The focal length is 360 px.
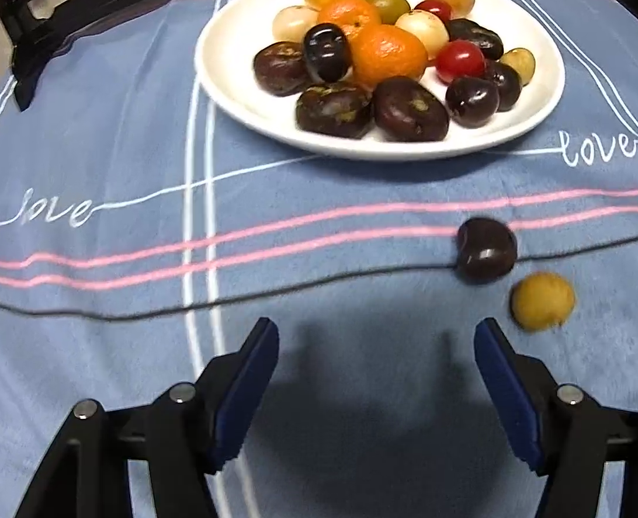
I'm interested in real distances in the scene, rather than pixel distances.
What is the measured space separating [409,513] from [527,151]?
0.668ft

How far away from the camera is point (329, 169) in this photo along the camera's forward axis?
189 millimetres

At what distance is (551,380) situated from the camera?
7.6 cm

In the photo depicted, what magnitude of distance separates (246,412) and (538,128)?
224 millimetres

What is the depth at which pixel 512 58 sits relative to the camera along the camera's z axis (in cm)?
18.2

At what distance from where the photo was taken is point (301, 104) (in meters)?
0.175

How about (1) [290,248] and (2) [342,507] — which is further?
(1) [290,248]

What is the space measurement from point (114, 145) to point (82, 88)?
113 millimetres

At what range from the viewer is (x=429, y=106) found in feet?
0.537

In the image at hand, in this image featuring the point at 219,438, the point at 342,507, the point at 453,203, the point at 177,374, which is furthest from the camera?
the point at 453,203

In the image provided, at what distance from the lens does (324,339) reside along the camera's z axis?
154 millimetres

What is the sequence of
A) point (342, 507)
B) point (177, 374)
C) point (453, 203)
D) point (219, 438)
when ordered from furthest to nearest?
point (453, 203), point (177, 374), point (342, 507), point (219, 438)

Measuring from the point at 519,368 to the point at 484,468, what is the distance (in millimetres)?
74

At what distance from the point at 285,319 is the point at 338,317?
2.3 cm

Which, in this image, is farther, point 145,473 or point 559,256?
point 559,256

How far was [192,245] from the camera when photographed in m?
0.178

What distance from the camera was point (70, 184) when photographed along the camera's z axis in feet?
0.665

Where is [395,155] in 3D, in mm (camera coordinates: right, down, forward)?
(34, -46, 153)

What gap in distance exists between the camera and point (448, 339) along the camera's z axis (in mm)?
148

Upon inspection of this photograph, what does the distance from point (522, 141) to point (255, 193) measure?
0.530 ft

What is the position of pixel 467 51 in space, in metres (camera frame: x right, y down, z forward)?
(0.088, -0.129, 0.181)

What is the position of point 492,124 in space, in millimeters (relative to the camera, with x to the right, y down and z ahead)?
(101, -79, 182)

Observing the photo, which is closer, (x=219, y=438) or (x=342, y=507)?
(x=219, y=438)
